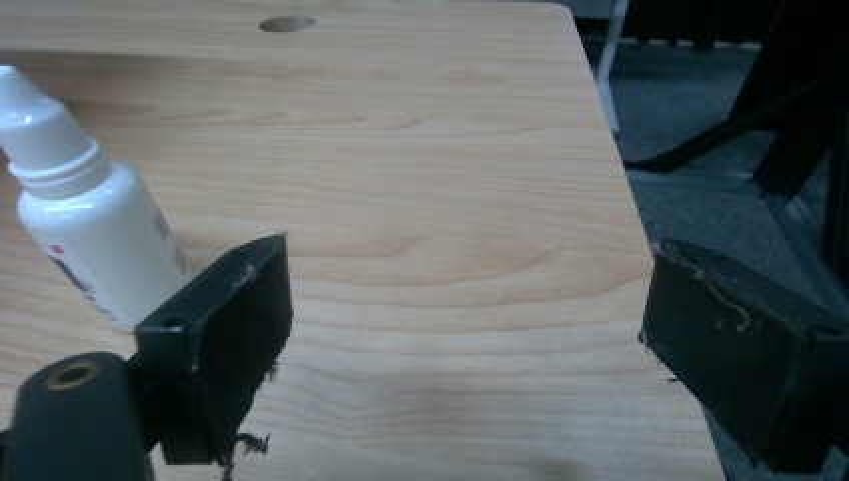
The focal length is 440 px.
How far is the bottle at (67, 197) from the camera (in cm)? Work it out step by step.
True size ≈ 2.9 cm
Endpoints: (30, 233), (109, 159)
Size in pixels = √((109 − 30)² + (233 − 159)²) = 108 px
Distance from the camera = focal length × true size ÷ size in pixels = 440 × 2.9 ÷ 108 = 11.8 cm
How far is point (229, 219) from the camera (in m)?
0.19
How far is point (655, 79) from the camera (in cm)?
167.1
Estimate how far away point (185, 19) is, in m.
0.39
